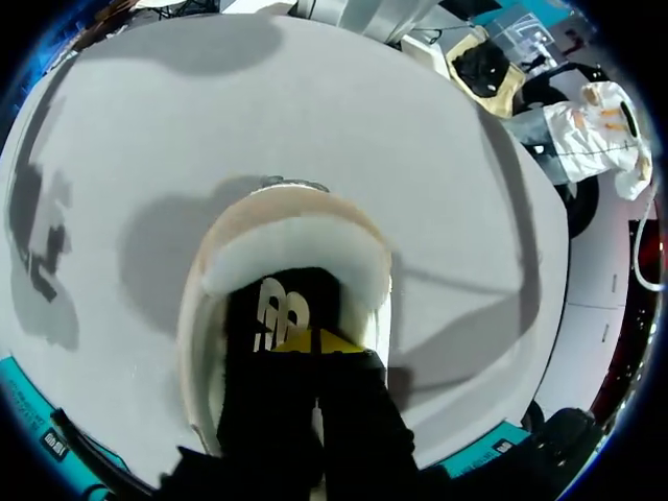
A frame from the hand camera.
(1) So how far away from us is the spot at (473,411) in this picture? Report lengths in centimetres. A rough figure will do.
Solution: 22 centimetres
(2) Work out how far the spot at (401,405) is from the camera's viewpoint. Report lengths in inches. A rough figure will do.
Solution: 7 inches
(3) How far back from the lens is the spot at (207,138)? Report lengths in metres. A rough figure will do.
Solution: 0.14 metres
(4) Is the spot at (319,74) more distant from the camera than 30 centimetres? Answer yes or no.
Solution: no
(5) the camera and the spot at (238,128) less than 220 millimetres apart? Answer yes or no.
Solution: yes
